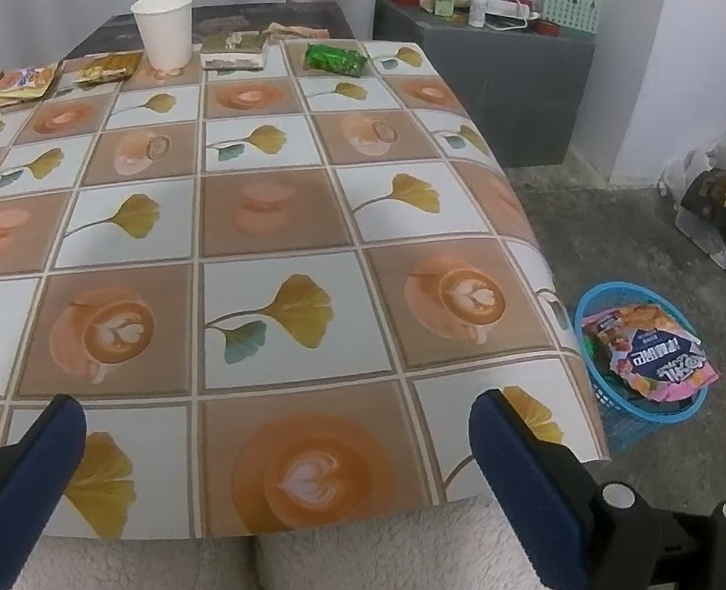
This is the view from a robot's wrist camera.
Checking: how far is the flat pale packet seen at (235,49) from my camera right now? 486 mm
Which one is closer to the lens, the white paper cup seen at (163,28) or the table seen at (151,332), in this image? the table
For my depth test, please say which of the orange wrapper seen at (23,82) and pixel (60,35) is the farther object. pixel (60,35)
How distant is the small gold wrapper seen at (108,68) from the orange wrapper seen at (23,82)? 117 mm
So how far is the flat pale packet seen at (235,49) from the table seen at (151,332)? 391 mm
the depth at the small gold wrapper seen at (108,68)? 467 mm
which one closer to camera, pixel (411,180) or the green wrapper seen at (335,58)? pixel (411,180)
